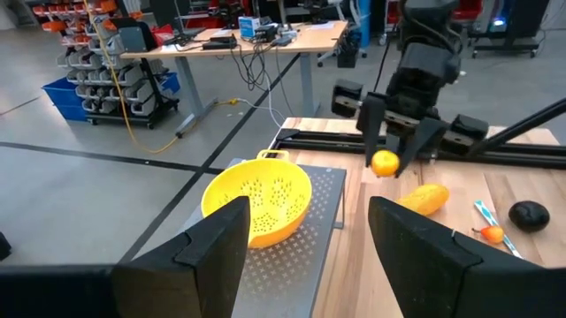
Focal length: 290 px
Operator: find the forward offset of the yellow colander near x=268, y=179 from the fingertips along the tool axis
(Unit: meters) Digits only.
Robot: 0.322
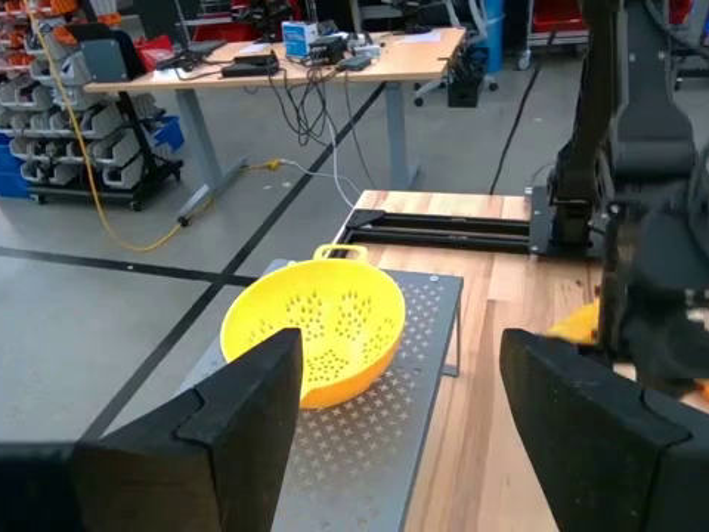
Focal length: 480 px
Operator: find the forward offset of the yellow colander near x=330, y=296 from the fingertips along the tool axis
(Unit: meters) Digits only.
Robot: 0.323
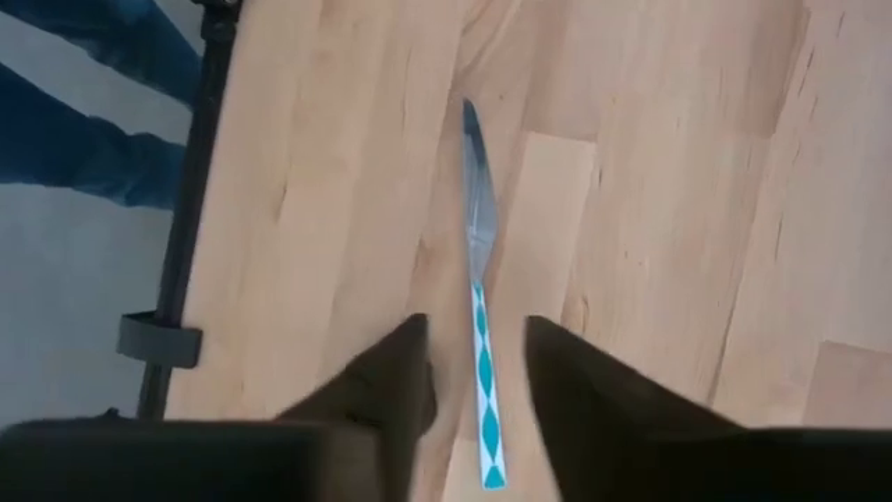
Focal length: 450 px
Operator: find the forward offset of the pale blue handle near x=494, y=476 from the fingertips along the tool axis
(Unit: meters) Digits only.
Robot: 0.104
